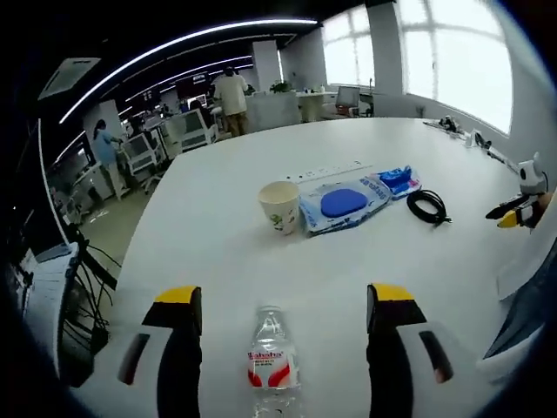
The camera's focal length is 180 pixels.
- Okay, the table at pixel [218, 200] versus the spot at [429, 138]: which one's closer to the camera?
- The table at pixel [218, 200] is the nearer one.
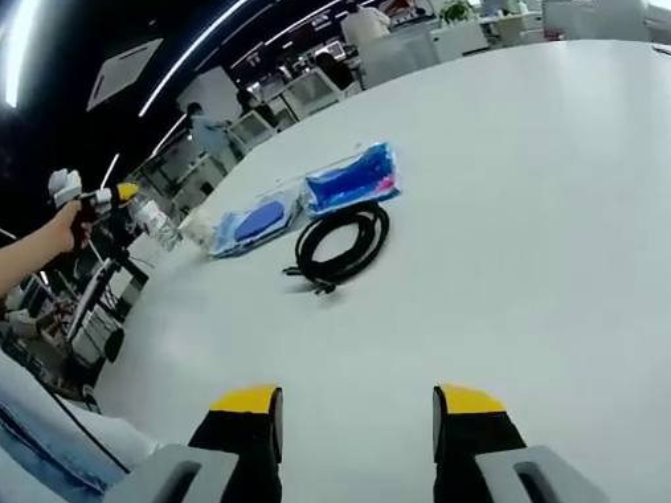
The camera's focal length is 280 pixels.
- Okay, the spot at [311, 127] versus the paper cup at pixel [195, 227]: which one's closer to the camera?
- The paper cup at pixel [195, 227] is the nearer one.
